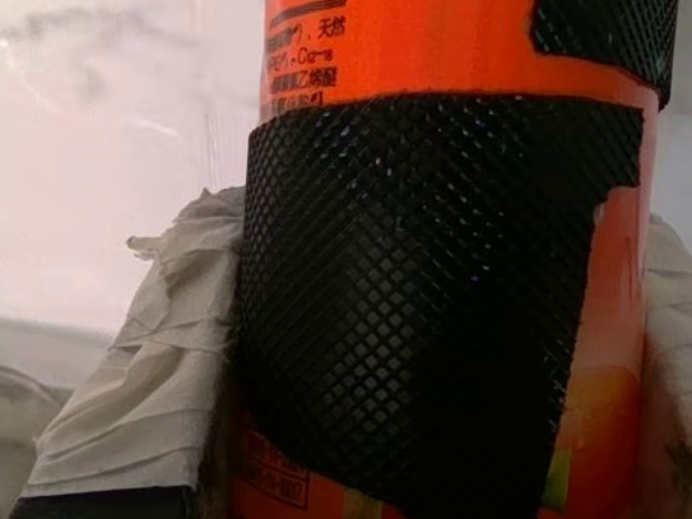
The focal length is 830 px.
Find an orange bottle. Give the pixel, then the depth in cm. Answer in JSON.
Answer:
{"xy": [417, 45], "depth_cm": 10.1}

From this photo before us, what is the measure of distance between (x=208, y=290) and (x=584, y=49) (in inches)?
2.34

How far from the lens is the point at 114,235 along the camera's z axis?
419 mm

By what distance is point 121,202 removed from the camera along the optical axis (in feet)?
1.325

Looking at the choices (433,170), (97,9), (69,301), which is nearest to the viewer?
(433,170)

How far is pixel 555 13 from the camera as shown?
10.0 cm

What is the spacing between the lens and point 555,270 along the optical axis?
3.88 inches

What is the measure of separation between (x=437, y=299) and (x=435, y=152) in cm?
1.7

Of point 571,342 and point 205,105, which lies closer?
point 571,342

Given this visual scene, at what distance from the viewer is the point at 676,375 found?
0.106 m

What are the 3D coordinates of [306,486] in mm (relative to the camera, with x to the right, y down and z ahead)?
(-5, 29, 105)

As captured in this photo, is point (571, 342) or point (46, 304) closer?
point (571, 342)

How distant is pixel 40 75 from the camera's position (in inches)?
14.11

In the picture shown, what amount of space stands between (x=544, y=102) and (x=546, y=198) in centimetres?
1.1

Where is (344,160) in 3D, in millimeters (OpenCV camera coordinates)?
(0, -12, 101)

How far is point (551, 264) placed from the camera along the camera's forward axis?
0.098 m

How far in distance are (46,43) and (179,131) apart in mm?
67

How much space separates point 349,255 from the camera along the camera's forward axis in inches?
3.92
